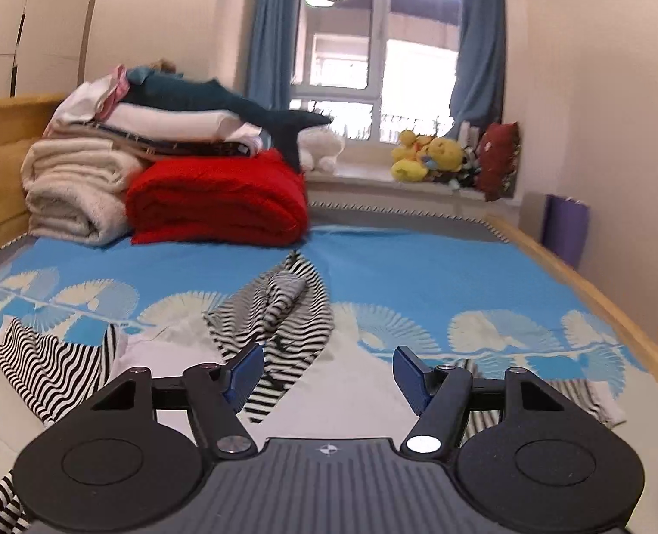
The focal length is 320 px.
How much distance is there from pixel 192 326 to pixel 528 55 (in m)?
1.891

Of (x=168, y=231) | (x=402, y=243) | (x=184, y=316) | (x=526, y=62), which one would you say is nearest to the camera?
(x=184, y=316)

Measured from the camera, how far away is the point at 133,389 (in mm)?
75

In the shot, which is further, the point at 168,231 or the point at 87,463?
the point at 168,231

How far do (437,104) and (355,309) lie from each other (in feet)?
6.225

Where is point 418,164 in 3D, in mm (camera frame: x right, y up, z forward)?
(411, 475, 1392)

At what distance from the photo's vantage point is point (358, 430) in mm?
378

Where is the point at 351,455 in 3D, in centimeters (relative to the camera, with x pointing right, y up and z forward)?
(0.4, -3.5, 5.3)

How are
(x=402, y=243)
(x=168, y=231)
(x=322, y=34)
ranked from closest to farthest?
1. (x=168, y=231)
2. (x=402, y=243)
3. (x=322, y=34)

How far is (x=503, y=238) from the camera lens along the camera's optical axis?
118.1 cm

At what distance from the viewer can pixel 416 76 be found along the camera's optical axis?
1.895 metres

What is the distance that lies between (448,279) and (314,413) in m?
0.549

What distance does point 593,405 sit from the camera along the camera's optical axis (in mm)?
368

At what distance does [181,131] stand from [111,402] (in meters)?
1.023

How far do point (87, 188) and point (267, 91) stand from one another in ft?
4.107

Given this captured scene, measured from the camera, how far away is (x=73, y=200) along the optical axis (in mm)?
814

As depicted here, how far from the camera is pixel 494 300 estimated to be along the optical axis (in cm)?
70.8

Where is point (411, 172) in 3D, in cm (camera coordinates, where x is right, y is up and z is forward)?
(36.1, 41.6, 134.6)

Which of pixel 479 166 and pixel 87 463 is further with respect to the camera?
pixel 479 166

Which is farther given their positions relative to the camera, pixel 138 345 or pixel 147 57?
pixel 147 57

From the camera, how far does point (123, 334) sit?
460 mm

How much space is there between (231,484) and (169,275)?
78.8 cm

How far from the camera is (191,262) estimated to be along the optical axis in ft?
2.657
